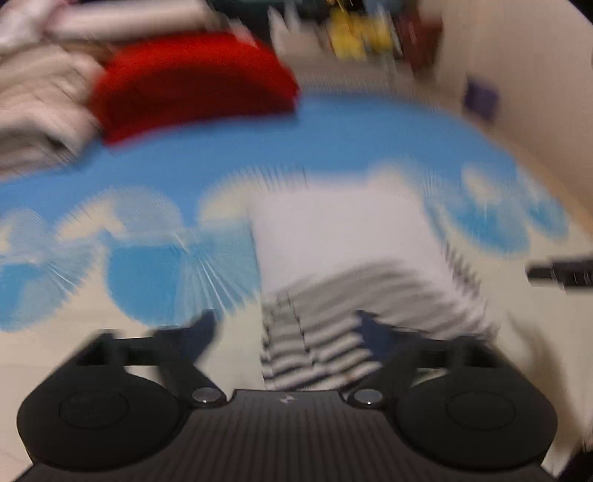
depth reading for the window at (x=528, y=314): Not in frame
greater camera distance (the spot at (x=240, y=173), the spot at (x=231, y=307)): The spot at (x=240, y=173)
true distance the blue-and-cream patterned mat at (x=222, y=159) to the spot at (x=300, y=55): 0.857 m
